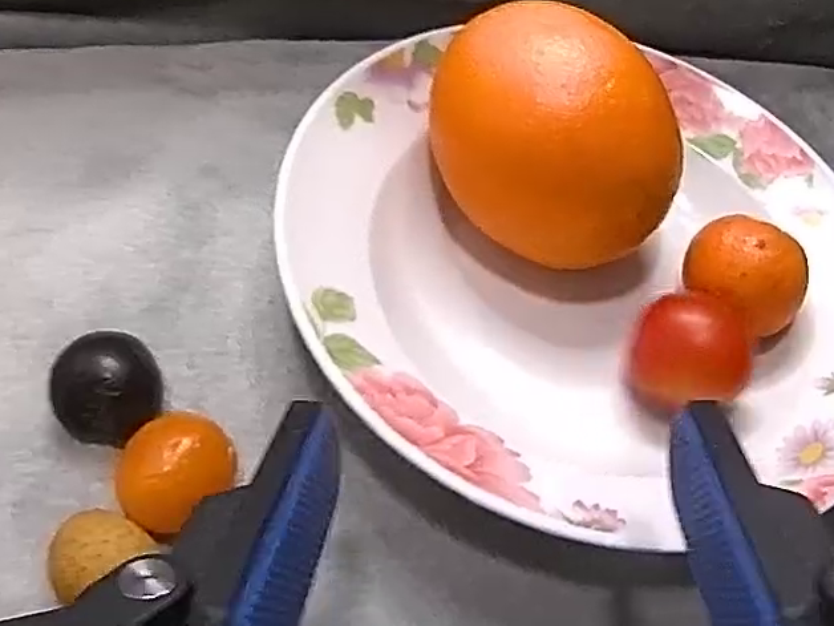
Prompt: How wide is the large orange at column 554, row 121, so I know how far to open the claw? Roughly is fine. Use a full sentence.
Response: The span of the large orange at column 554, row 121 from edge to edge is 7 cm.

Prompt: Tell me the distance from the viewpoint to the floral plate at column 480, row 360. Roughly is fine. Use a full sentence.
Response: The camera is separated from the floral plate at column 480, row 360 by 21 cm.

